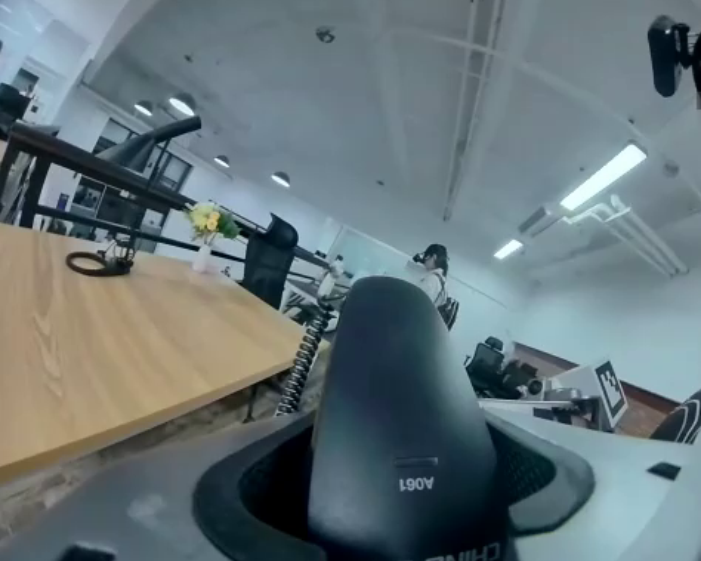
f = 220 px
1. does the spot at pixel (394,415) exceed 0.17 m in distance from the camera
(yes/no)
no
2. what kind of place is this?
it looks like an indoor office or workspace with desks and chairs.
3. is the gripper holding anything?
nothing that can be seen
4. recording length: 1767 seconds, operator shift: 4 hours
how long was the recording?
the recording was 1767 seconds long.
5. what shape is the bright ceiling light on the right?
a long, thin rectangle
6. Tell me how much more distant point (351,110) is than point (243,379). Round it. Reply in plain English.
It's 2.7 m deeper.
